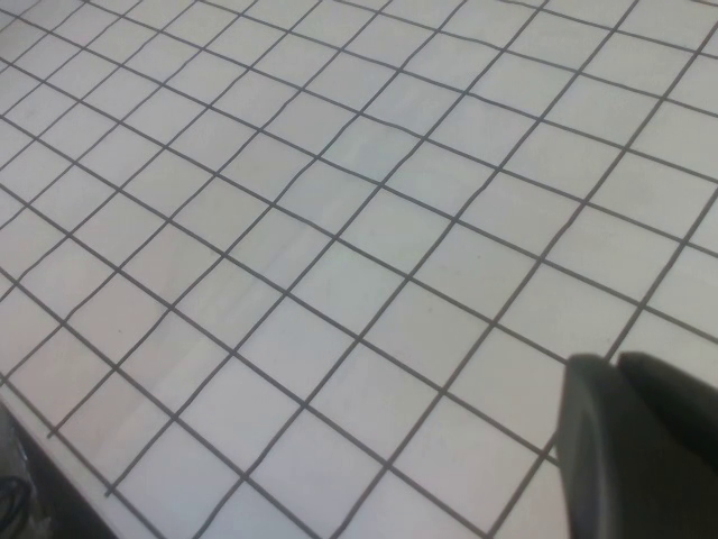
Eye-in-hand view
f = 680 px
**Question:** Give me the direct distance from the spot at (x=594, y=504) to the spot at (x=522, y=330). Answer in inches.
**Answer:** Approx. 8.1 in

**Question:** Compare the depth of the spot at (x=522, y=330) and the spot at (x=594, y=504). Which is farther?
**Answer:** The spot at (x=522, y=330)

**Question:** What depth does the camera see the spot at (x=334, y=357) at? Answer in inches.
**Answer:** Approx. 12.3 in

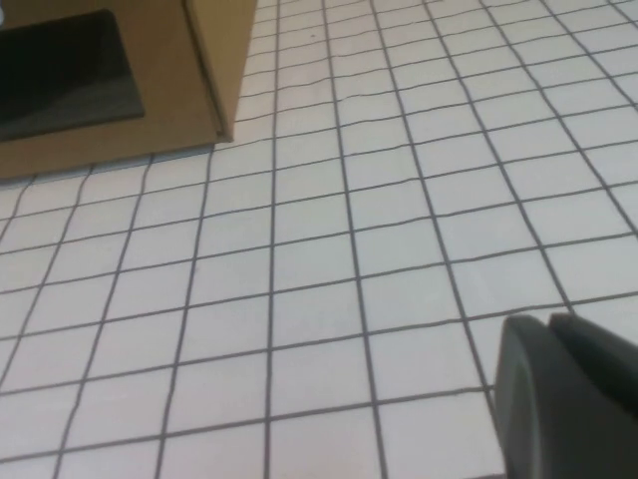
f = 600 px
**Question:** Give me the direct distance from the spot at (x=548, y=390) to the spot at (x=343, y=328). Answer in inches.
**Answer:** Approx. 8.7 in

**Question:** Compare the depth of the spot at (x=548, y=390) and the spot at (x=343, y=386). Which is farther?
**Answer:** The spot at (x=343, y=386)

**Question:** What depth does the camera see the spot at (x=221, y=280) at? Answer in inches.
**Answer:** Approx. 13.7 in

